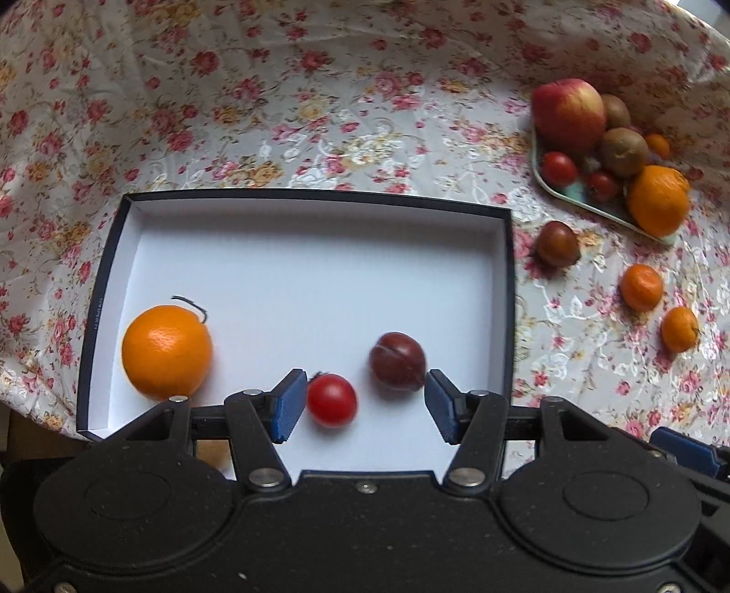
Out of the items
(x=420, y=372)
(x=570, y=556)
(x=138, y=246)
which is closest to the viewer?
(x=570, y=556)

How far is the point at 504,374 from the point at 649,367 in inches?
6.46

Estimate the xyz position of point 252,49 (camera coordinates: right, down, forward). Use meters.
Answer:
(-0.111, -0.238, 0.249)

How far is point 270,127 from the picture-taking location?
0.297m

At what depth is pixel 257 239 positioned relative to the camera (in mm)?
257

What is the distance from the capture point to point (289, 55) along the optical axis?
26.4 cm

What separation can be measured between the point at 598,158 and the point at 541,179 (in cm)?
6.5

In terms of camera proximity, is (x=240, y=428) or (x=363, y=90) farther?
(x=363, y=90)

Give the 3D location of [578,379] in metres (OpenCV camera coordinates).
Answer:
(0.161, 0.063, 0.220)

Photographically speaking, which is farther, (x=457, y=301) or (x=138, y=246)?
(x=138, y=246)

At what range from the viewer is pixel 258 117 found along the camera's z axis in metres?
0.293

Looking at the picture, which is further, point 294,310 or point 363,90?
point 363,90

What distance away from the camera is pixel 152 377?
0.588ft

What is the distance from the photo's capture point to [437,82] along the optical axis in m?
0.298

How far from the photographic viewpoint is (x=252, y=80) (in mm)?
271

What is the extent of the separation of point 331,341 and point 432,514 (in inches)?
7.44

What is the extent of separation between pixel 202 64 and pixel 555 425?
370 mm

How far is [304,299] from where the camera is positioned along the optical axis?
0.244m

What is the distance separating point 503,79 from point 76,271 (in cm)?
50.7

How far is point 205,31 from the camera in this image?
0.707 ft

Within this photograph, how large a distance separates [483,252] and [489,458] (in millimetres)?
203

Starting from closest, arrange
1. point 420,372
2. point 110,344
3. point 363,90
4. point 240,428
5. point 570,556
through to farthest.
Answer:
1. point 570,556
2. point 240,428
3. point 420,372
4. point 110,344
5. point 363,90

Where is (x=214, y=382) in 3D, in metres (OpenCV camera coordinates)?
(-0.115, 0.064, 0.231)
